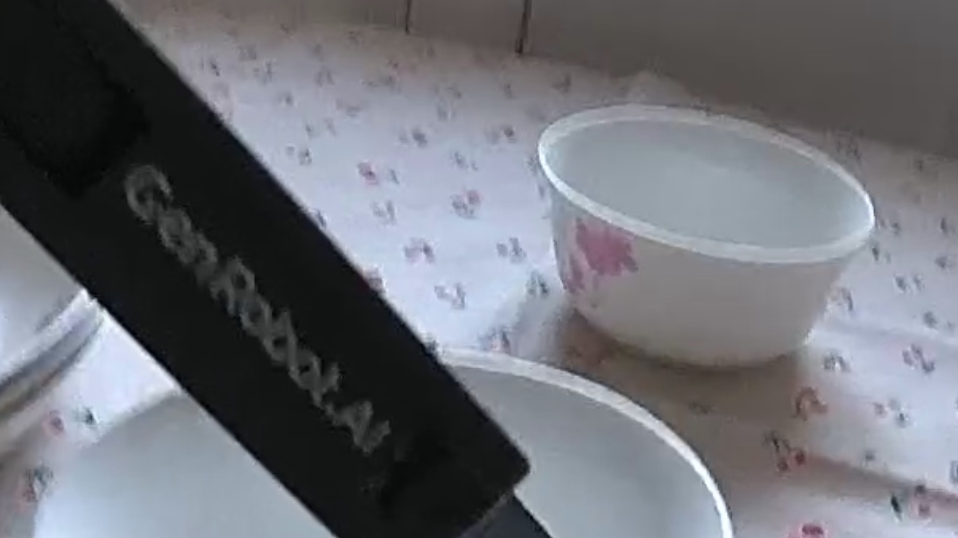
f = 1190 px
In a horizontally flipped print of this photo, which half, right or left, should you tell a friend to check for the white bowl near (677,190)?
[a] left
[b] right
a
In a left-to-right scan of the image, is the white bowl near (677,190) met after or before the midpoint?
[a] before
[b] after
b
